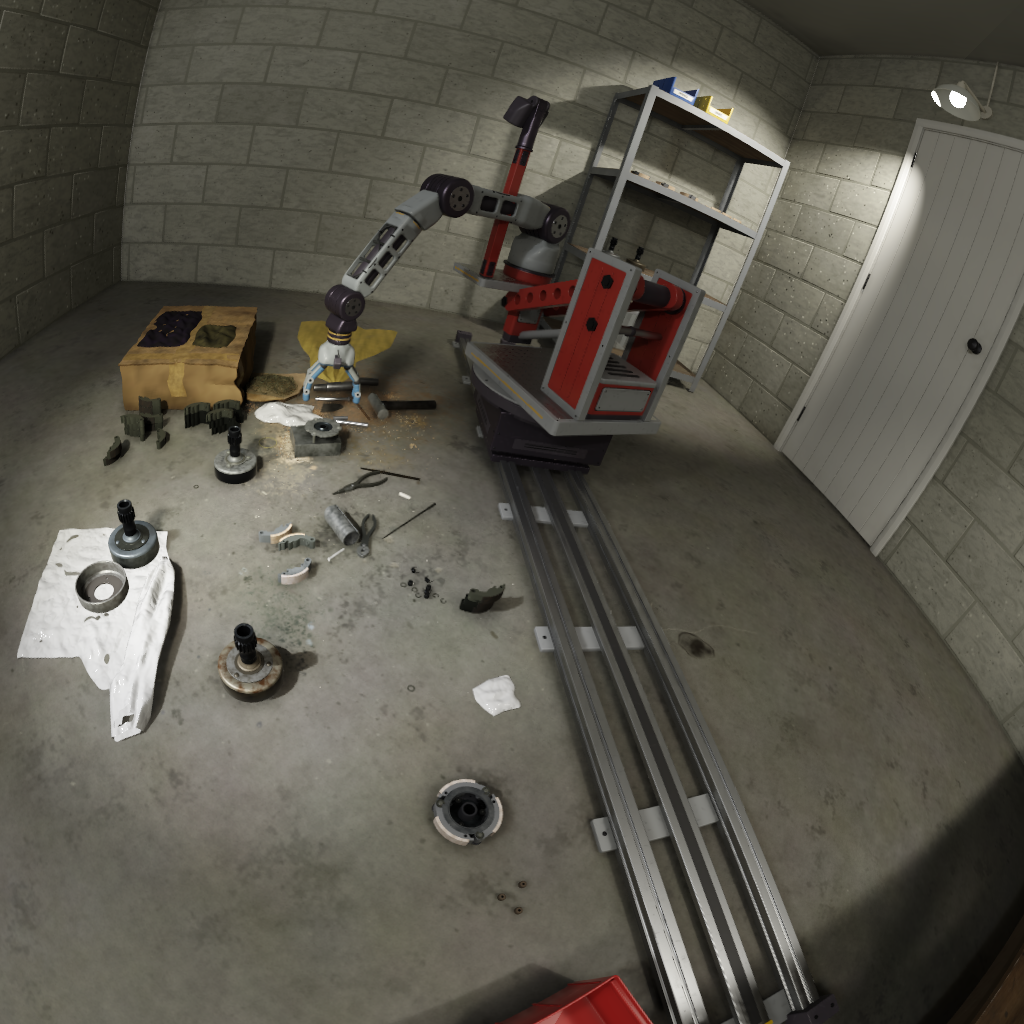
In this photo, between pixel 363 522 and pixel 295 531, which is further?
pixel 363 522

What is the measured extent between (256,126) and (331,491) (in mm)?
2138

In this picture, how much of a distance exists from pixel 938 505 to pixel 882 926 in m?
1.657

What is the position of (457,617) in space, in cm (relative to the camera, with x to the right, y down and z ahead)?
(-10.9, 21.0, 98.5)

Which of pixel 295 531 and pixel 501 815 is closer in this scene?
pixel 501 815

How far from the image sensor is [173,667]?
0.690m

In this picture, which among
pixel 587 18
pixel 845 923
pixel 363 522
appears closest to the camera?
pixel 845 923

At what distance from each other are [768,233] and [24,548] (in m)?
3.670

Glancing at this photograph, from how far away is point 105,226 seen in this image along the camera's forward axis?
167.7 cm

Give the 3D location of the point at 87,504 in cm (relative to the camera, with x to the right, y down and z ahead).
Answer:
(-98.2, -1.7, 87.4)

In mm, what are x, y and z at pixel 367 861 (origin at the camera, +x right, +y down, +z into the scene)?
(-201, 487, 565)

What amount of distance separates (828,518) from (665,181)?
80.21 inches

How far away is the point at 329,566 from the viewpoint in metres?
0.989

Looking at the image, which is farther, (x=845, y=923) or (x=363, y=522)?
(x=363, y=522)

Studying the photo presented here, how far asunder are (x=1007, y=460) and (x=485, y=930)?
2187 mm

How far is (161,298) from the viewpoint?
192.7 centimetres

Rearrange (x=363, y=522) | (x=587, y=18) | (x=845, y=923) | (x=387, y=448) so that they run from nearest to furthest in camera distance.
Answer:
(x=845, y=923) → (x=363, y=522) → (x=387, y=448) → (x=587, y=18)

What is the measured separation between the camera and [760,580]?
140.5 centimetres

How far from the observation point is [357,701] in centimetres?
77.1

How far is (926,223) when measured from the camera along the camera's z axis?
1.484m

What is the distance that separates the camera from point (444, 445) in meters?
1.497

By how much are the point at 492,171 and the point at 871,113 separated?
2173mm

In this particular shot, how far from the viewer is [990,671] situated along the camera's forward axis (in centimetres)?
121.8
